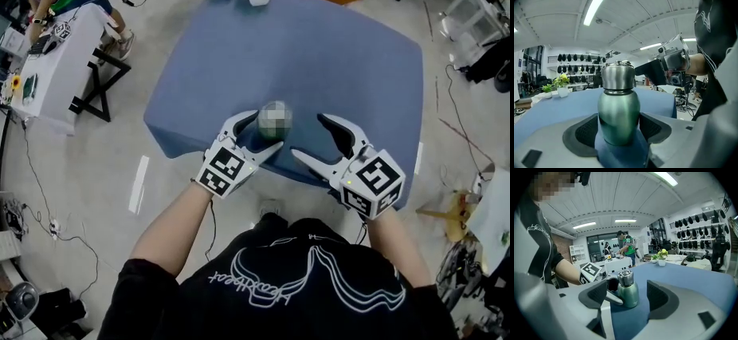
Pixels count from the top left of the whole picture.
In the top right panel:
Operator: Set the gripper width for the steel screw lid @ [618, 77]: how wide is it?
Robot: 49 mm
